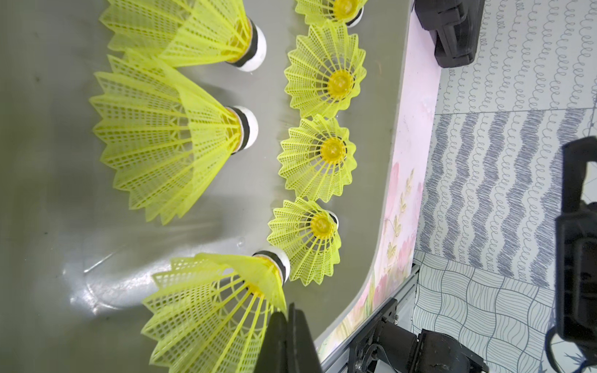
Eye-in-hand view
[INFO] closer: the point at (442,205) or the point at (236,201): the point at (236,201)
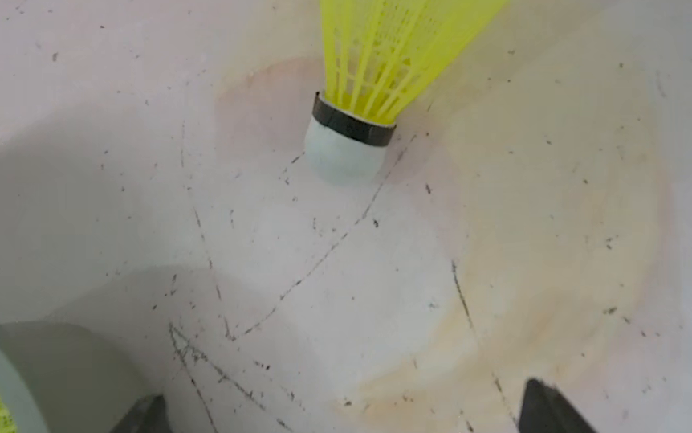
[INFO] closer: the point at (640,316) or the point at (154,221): the point at (640,316)
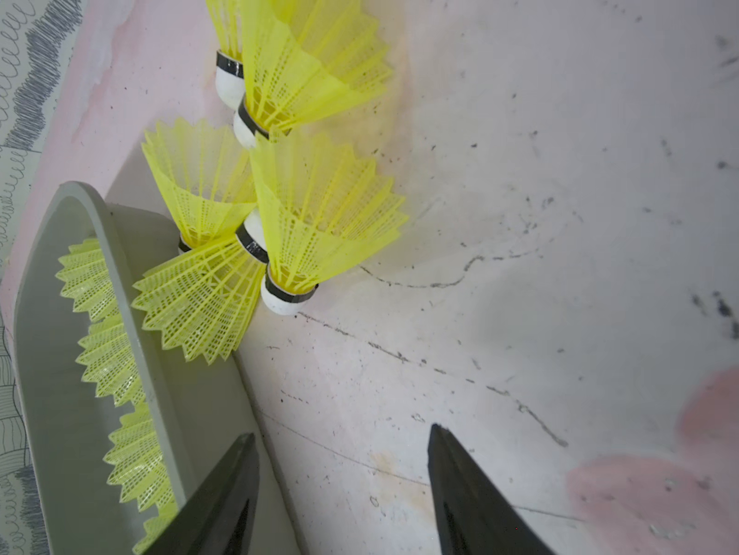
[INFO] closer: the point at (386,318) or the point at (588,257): the point at (588,257)
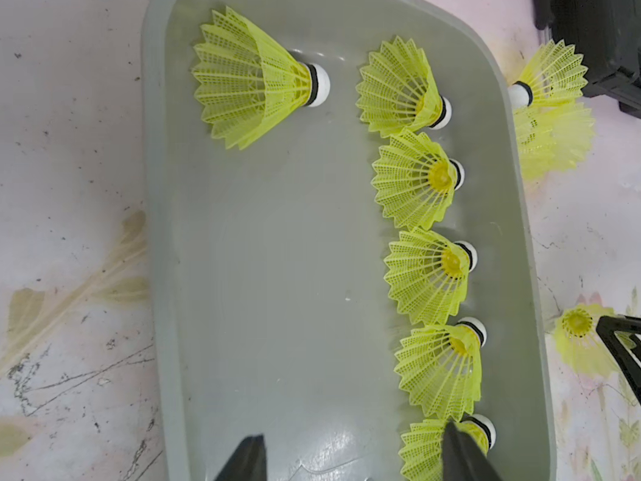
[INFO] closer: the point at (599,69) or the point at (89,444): the point at (89,444)
